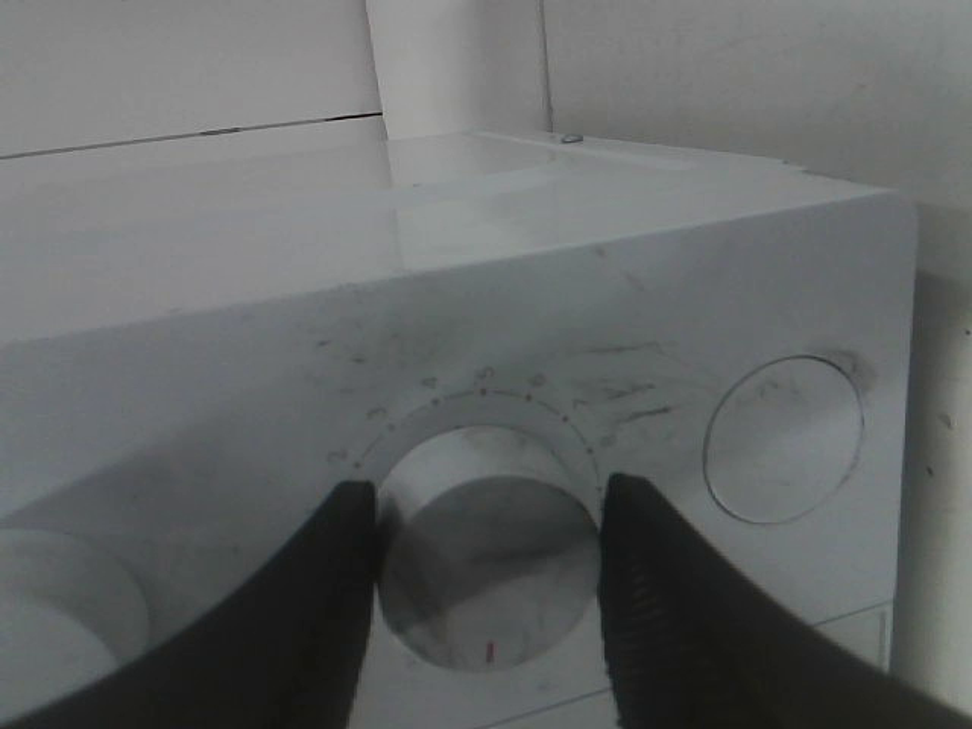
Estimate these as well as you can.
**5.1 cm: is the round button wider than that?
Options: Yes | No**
No

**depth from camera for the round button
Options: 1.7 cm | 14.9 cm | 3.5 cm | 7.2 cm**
14.9 cm

